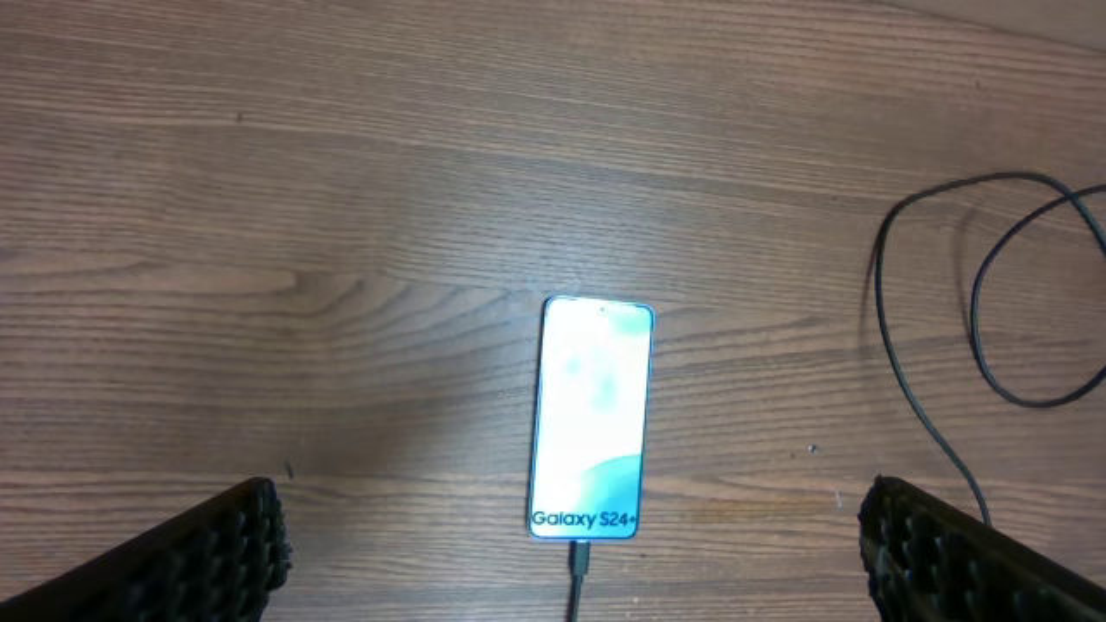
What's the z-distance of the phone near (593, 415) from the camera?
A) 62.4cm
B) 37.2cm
B) 37.2cm

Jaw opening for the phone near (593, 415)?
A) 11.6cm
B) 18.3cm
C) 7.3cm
C) 7.3cm

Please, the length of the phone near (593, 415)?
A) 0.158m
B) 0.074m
A) 0.158m

